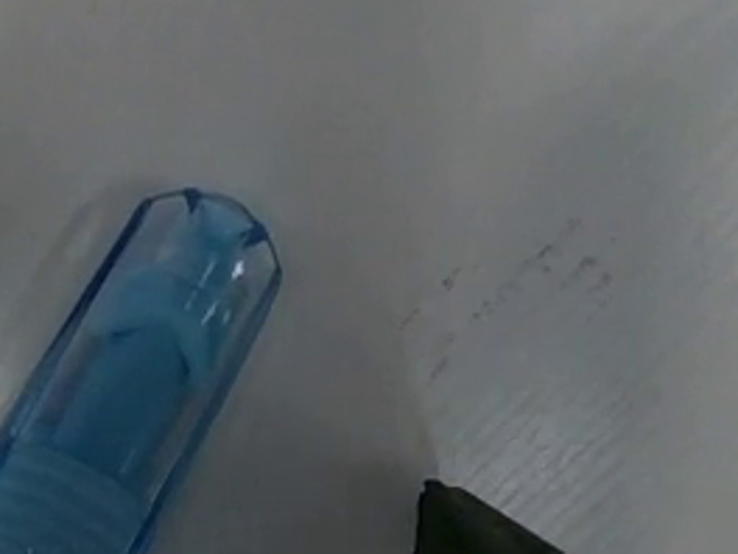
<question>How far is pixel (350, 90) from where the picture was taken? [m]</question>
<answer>0.140 m</answer>
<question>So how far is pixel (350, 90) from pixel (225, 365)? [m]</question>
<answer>0.038 m</answer>
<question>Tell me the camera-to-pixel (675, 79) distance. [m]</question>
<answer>0.148 m</answer>
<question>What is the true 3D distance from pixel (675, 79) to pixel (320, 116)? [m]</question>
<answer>0.044 m</answer>
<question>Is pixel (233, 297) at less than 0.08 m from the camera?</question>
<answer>no</answer>
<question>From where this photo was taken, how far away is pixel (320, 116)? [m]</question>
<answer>0.140 m</answer>
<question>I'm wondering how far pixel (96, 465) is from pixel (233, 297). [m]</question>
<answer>0.027 m</answer>
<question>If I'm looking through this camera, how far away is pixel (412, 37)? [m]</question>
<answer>0.141 m</answer>
